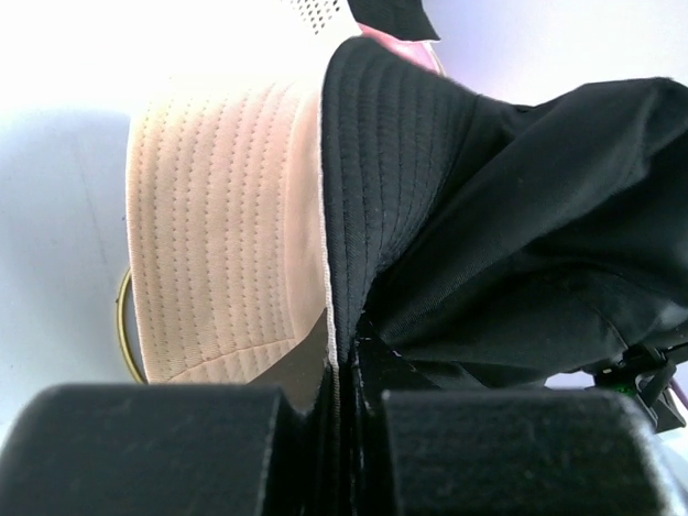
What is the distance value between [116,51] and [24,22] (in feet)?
0.199

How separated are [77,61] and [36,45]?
2.4 cm

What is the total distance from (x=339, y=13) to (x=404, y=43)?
0.585 ft

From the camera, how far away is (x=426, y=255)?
170mm

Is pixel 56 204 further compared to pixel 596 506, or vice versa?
pixel 56 204

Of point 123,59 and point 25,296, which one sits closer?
point 25,296

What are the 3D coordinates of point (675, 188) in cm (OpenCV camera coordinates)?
(14.2, -3.0, 18.3)

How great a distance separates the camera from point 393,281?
16.6cm

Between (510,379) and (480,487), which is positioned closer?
(480,487)

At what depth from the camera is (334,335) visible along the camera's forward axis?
0.338ft

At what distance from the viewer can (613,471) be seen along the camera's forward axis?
0.030 meters

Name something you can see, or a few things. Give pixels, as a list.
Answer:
- thin gold wire ring (121, 325)

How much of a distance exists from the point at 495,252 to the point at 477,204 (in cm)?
2.1

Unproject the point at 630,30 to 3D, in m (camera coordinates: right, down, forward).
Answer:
(0.458, -0.365, 0.686)

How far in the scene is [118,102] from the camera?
311 millimetres

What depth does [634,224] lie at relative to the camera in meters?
0.191

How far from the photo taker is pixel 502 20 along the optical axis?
78.6 centimetres

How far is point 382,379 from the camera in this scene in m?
0.084
